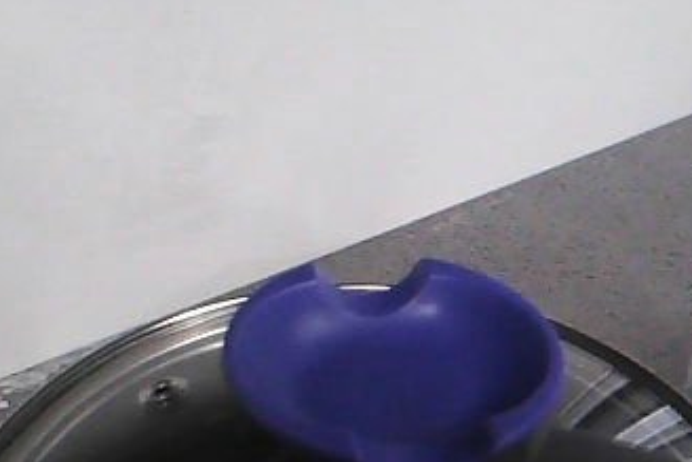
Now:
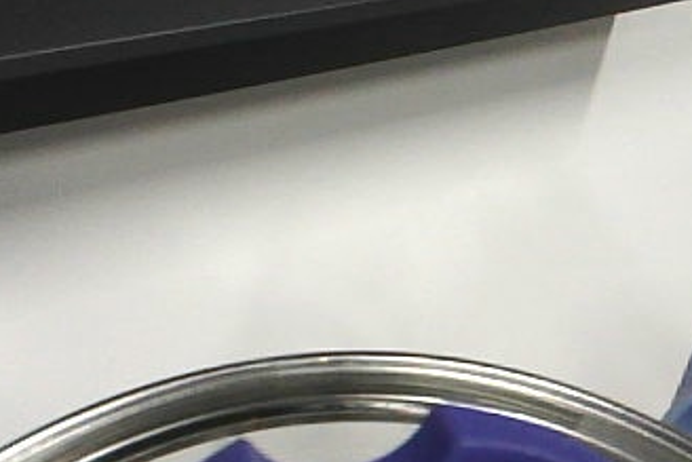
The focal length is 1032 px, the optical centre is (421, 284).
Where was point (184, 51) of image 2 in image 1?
out of view
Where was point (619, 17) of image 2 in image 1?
out of view
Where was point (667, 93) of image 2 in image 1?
out of view
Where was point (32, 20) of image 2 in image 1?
out of view
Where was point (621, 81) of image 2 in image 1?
out of view
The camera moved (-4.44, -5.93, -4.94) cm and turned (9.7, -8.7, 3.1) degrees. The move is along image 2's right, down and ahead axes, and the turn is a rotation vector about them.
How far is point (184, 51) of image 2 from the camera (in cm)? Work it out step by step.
Same point in image 1: out of view, so can't triangulate
Depth ≈ 32.2 cm
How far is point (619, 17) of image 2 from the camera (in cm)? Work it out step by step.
Same point in image 1: out of view, so can't triangulate
Depth ≈ 51.8 cm
